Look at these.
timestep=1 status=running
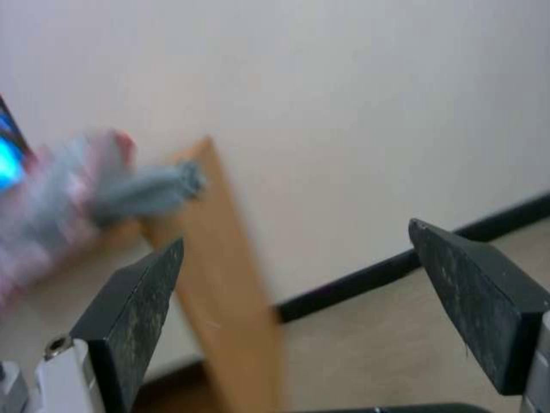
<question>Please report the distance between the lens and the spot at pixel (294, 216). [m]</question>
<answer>From where the picture was taken, the spot at pixel (294, 216) is about 0.768 m away.</answer>
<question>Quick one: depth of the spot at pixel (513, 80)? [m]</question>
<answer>From the lens, the spot at pixel (513, 80) is about 0.701 m away.</answer>
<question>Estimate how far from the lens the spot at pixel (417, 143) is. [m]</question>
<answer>The distance from the camera to the spot at pixel (417, 143) comes out to 0.733 m.</answer>
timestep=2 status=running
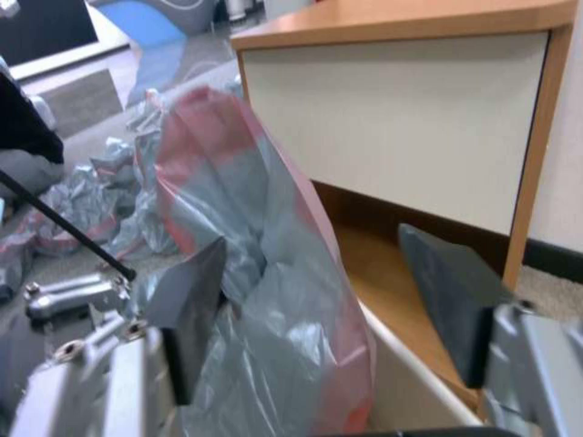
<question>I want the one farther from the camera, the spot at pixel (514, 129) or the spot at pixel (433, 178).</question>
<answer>Of the spot at pixel (514, 129) and the spot at pixel (433, 178), the one with the larger depth is the spot at pixel (433, 178).</answer>
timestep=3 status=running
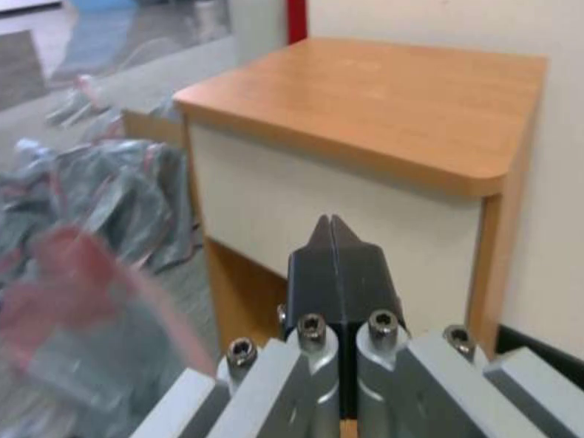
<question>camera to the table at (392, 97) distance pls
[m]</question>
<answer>The distance from the camera to the table at (392, 97) comes out to 0.412 m.</answer>
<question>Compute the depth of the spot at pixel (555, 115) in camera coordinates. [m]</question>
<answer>The camera is separated from the spot at pixel (555, 115) by 0.534 m.</answer>
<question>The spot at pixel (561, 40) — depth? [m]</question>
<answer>The spot at pixel (561, 40) has a depth from the camera of 0.497 m.</answer>
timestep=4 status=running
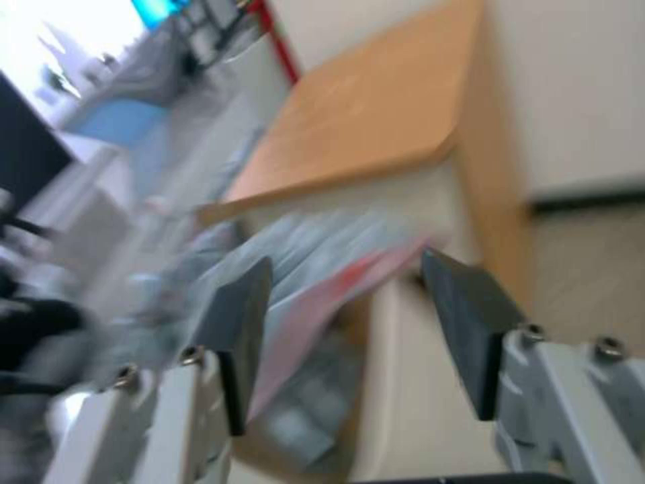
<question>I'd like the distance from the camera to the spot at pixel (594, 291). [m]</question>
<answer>Relative to the camera, the spot at pixel (594, 291) sits at a depth of 0.705 m.</answer>
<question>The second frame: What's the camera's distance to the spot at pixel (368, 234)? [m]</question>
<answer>The depth of the spot at pixel (368, 234) is 0.686 m.</answer>
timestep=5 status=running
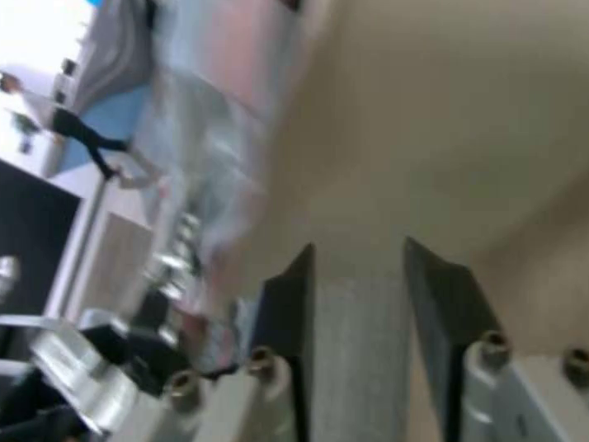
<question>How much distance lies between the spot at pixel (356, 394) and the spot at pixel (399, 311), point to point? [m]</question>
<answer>distance from the spot at pixel (356, 394) to the spot at pixel (399, 311) is roughly 0.141 m</answer>
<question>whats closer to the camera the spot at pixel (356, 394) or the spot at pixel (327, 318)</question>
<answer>Between the spot at pixel (356, 394) and the spot at pixel (327, 318), the one more in the foreground is the spot at pixel (356, 394).</answer>
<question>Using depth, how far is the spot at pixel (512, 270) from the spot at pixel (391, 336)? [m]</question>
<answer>distance from the spot at pixel (512, 270) to the spot at pixel (391, 336) is roughly 0.234 m</answer>
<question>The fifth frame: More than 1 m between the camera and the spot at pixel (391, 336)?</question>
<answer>nope</answer>
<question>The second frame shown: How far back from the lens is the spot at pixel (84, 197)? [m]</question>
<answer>The camera sees the spot at pixel (84, 197) at a depth of 1.036 m.</answer>
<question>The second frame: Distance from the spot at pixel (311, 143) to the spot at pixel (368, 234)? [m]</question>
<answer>The spot at pixel (368, 234) and the spot at pixel (311, 143) sit about 0.303 m from each other.</answer>
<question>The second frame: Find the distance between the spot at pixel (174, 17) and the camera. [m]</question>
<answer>Measured from the camera, the spot at pixel (174, 17) is 4.676 m away.</answer>
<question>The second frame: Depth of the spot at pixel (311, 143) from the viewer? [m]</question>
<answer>Looking through the camera, the spot at pixel (311, 143) is about 0.447 m away.</answer>
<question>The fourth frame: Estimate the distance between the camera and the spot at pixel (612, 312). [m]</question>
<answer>Measured from the camera, the spot at pixel (612, 312) is 0.687 m away.</answer>
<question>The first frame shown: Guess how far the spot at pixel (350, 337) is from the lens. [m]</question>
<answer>By my estimate, the spot at pixel (350, 337) is 0.706 m from the camera.</answer>
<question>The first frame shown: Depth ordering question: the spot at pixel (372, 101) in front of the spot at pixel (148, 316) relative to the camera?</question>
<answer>nope</answer>
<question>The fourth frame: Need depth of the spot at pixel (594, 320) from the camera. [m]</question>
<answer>The spot at pixel (594, 320) has a depth from the camera of 0.682 m.</answer>
